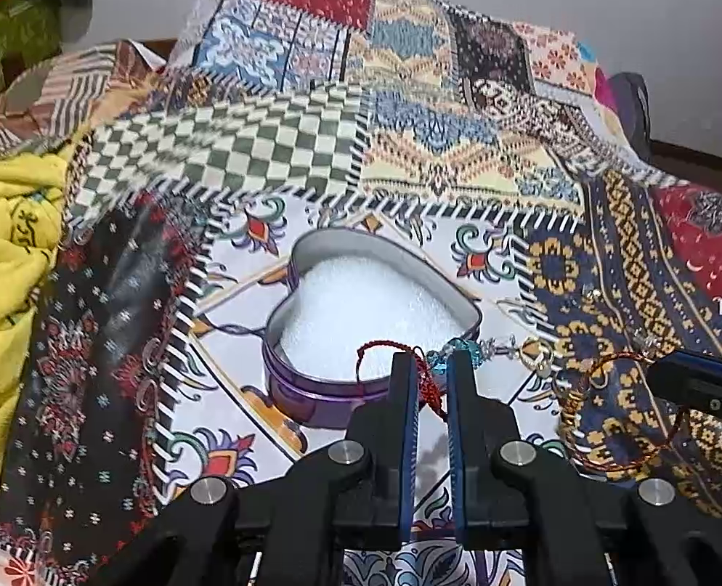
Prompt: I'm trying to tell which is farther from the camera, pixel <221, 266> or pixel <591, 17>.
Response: pixel <591, 17>

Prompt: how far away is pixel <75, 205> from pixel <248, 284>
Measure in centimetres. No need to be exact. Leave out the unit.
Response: 19

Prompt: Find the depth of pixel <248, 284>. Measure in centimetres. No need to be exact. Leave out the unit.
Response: 24

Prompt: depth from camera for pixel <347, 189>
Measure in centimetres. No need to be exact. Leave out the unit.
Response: 30

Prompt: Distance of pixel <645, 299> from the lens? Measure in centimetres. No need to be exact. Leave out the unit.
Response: 28

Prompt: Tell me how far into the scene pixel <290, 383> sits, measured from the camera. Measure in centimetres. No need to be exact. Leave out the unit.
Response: 18

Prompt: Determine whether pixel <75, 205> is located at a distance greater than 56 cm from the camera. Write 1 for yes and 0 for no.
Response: 0

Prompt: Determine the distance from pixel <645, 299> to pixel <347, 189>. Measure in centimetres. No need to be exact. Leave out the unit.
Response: 23

